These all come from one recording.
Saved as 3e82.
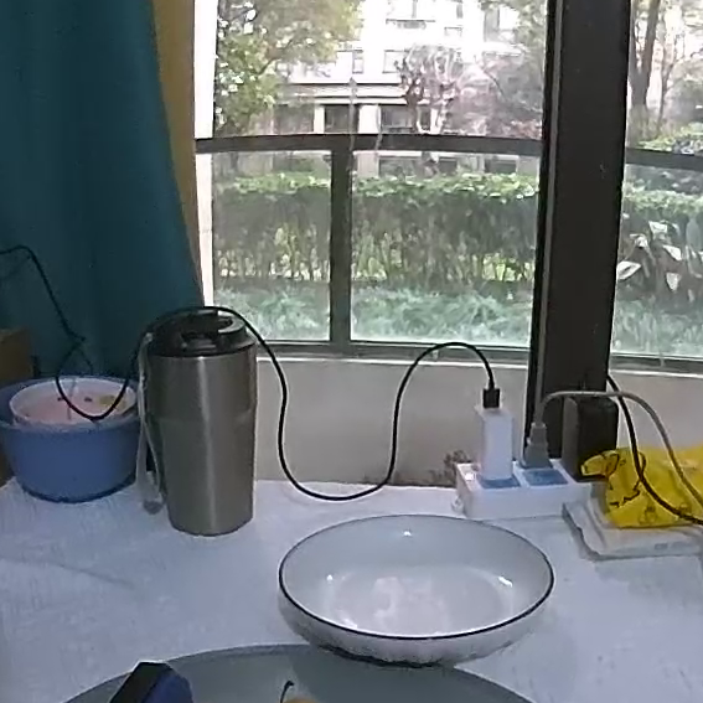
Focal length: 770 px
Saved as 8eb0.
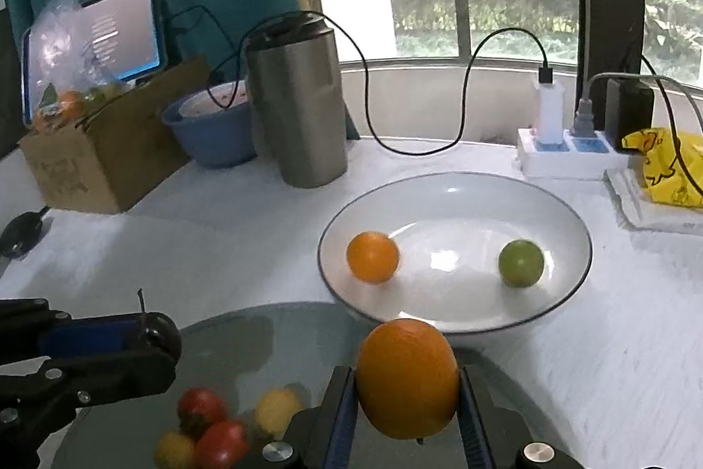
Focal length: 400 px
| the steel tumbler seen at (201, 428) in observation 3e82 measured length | 7 inches |
